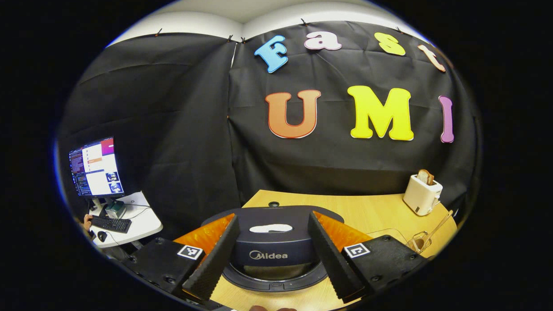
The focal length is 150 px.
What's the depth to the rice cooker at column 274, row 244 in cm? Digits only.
11
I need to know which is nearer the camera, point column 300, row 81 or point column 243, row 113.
point column 300, row 81
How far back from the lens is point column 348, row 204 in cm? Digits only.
56
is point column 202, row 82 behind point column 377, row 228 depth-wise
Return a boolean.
True
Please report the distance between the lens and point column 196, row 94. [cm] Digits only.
68
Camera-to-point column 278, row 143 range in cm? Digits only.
74
